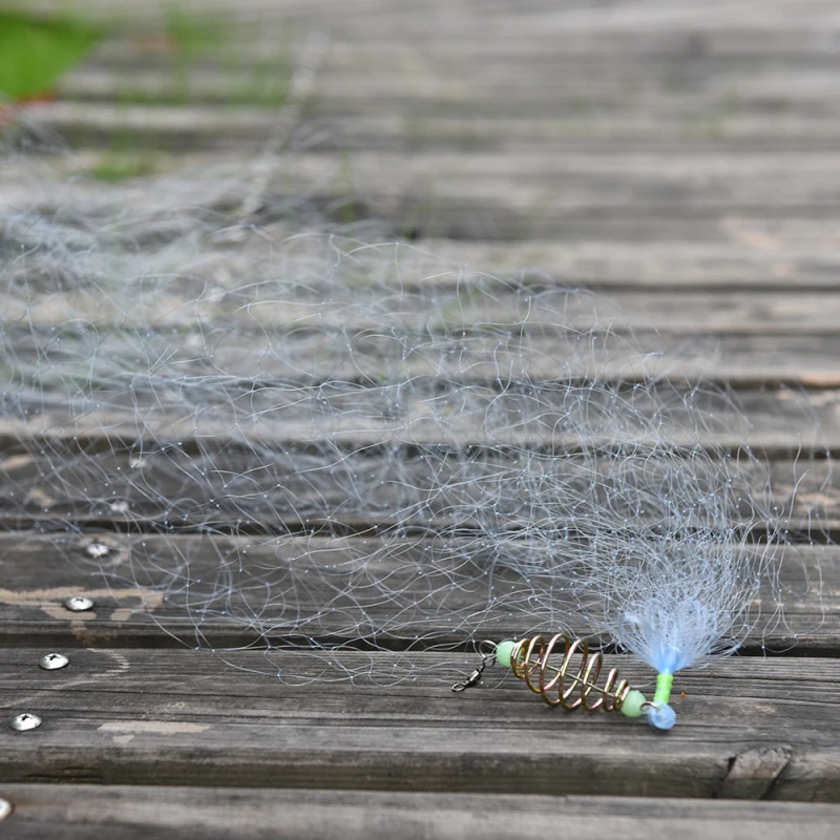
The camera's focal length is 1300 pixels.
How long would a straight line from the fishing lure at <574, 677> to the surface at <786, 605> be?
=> 10.8 centimetres
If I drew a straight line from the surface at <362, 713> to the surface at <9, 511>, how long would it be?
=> 20.0 centimetres
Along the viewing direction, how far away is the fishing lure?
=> 45.1 centimetres
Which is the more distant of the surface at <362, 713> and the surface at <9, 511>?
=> the surface at <9, 511>
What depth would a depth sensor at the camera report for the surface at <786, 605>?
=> 50.9 centimetres
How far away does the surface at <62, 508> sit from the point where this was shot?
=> 56.6 centimetres
